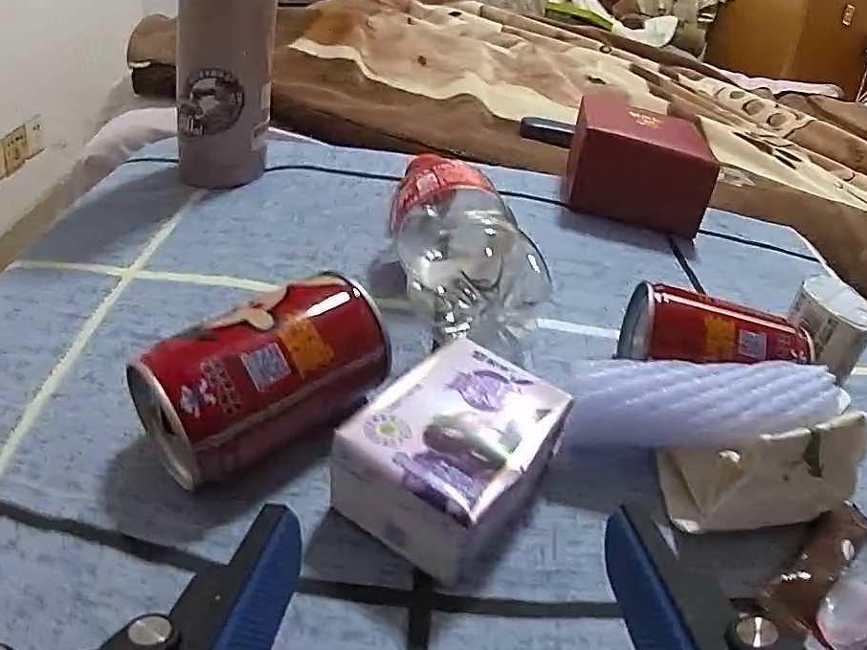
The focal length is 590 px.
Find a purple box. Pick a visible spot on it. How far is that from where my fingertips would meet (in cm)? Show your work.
Where the fingertips would meet: at (449, 517), depth ≈ 13.1 cm
Purple box: at (450, 459), depth ≈ 16.8 cm
Ahead = object depth − fingertip depth = 16.8 − 13.1 = 3.7 cm
Right of the fingertips ≈ 0.0 cm
Down from the fingertips ≈ -0.7 cm
Distance = √(ahead² + right² + down²) = √(3.7² + 0.0² + (-0.7)²) = 3.8 cm
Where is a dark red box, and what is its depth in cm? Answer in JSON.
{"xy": [641, 168], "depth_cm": 37.0}
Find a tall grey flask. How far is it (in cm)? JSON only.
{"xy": [225, 38], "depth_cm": 29.9}
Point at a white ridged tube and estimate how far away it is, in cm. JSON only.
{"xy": [699, 402], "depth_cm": 19.5}
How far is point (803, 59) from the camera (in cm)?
163.5
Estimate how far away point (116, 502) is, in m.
0.175
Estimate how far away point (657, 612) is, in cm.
8.4
